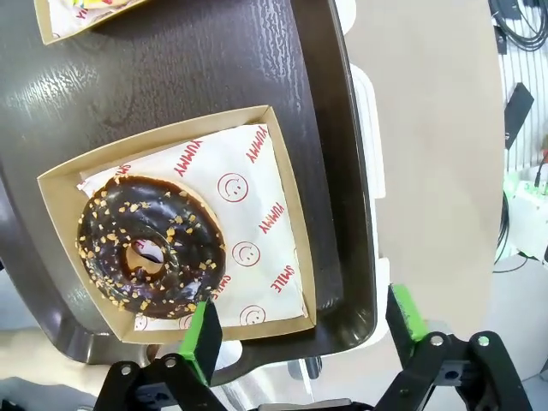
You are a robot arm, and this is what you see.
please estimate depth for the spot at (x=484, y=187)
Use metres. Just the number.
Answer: 0.426
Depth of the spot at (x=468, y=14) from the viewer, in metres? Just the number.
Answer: 0.320
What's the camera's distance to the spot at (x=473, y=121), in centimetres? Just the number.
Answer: 38.4
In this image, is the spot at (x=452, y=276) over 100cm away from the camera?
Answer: No.
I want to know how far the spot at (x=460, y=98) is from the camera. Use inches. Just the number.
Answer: 14.6
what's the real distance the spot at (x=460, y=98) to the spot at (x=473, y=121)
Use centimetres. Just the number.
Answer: 4.2
